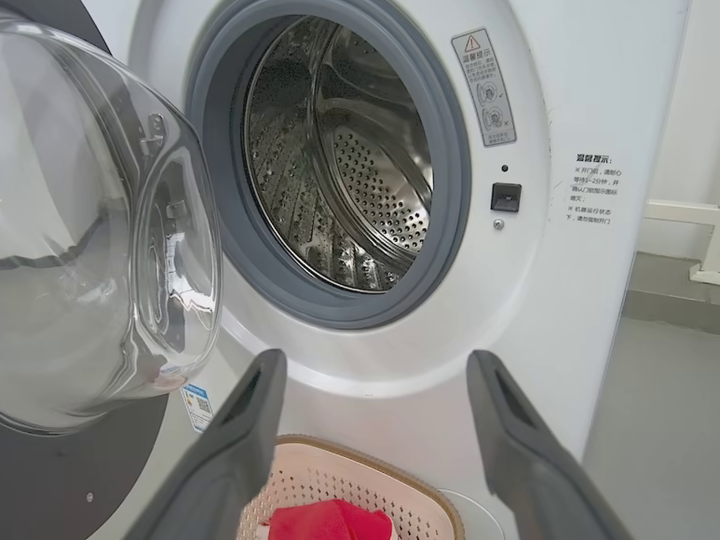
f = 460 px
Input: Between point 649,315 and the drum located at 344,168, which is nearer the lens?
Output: the drum located at 344,168
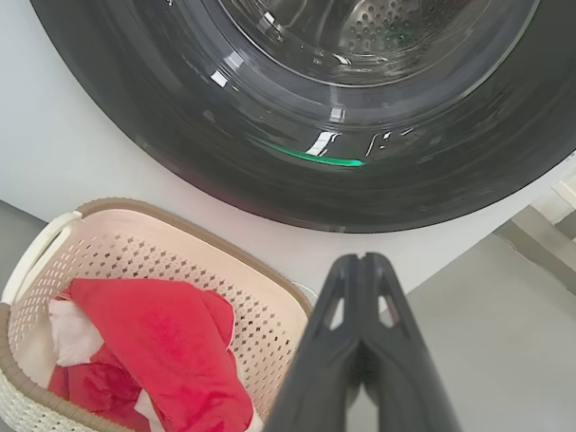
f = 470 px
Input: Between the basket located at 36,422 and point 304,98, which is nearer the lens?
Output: the basket located at 36,422
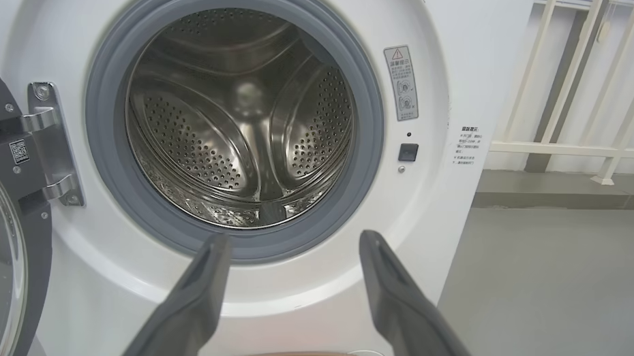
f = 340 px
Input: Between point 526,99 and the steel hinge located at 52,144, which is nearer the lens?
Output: the steel hinge located at 52,144
